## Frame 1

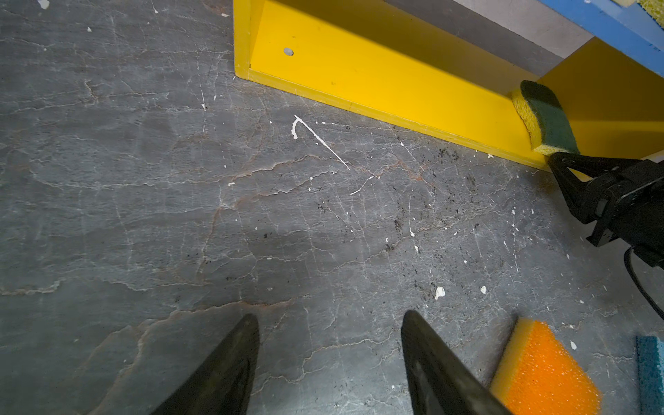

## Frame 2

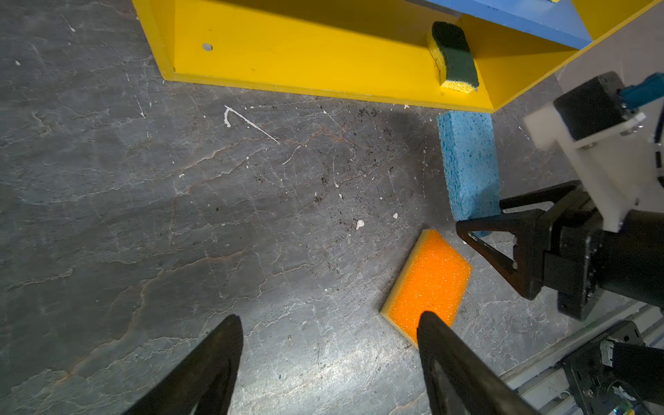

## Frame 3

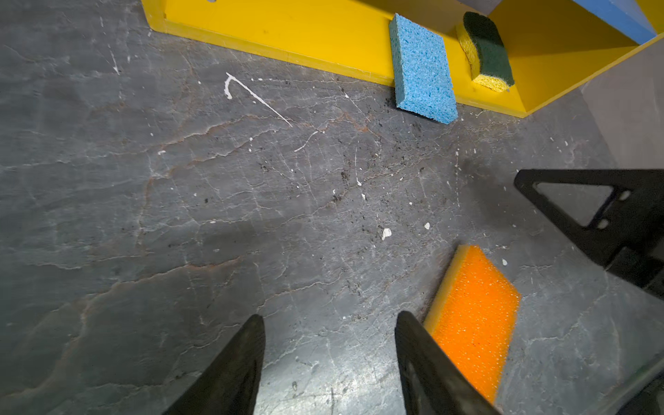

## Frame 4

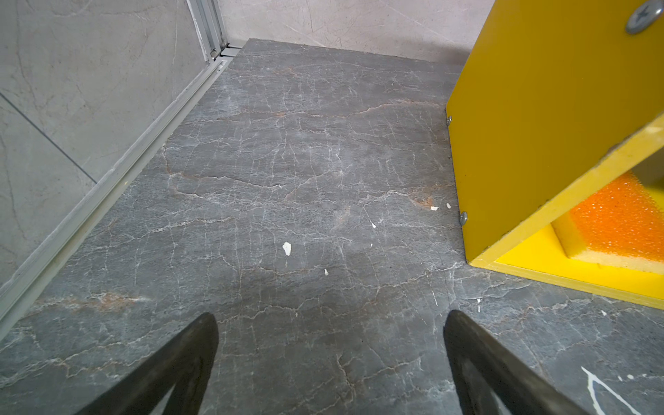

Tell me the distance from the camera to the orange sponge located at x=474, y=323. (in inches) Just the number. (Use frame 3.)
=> 7.8
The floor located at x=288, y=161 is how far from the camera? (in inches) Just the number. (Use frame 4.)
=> 9.0
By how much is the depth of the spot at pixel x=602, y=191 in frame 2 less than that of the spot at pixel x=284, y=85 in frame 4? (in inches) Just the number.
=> 6.0
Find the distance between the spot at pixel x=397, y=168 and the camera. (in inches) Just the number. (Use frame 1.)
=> 9.4
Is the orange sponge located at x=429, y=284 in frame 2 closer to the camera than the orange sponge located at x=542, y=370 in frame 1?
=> No
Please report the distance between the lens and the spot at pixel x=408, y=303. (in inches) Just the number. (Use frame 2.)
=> 9.5
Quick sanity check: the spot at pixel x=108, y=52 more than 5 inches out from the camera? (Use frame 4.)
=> Yes
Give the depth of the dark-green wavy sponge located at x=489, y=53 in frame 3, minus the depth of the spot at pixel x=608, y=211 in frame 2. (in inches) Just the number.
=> 7.1
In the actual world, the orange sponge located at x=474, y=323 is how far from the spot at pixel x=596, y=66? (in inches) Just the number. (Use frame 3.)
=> 14.1
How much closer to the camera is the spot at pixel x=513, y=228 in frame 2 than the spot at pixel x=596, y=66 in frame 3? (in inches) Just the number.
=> 4.7
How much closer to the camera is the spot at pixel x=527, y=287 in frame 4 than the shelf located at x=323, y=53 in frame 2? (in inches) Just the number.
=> 5.7
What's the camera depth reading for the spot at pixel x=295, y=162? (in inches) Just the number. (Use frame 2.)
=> 10.5
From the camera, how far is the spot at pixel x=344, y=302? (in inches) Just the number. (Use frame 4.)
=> 6.2
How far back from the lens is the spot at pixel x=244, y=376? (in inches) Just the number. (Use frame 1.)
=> 3.3
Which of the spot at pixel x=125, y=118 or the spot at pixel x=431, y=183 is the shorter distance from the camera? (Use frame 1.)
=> spot at pixel x=125, y=118
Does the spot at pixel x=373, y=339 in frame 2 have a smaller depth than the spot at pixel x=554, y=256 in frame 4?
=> No
